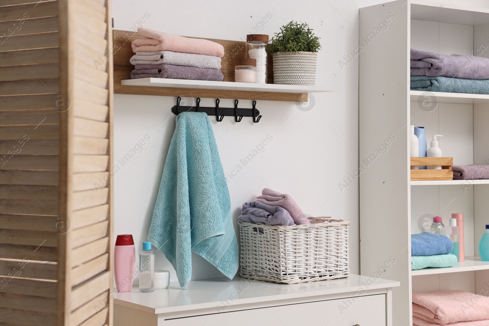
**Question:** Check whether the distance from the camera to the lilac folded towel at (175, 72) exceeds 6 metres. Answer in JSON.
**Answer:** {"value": false}

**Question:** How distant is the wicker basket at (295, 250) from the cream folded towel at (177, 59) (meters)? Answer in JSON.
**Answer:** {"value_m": 0.8}

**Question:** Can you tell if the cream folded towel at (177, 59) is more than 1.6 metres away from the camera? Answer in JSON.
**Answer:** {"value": true}

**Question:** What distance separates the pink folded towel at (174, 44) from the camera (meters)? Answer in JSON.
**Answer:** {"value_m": 2.5}

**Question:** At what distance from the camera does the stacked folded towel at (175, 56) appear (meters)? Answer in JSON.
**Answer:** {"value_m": 2.5}

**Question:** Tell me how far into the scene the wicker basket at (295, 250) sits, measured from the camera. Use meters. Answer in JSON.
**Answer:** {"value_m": 2.6}

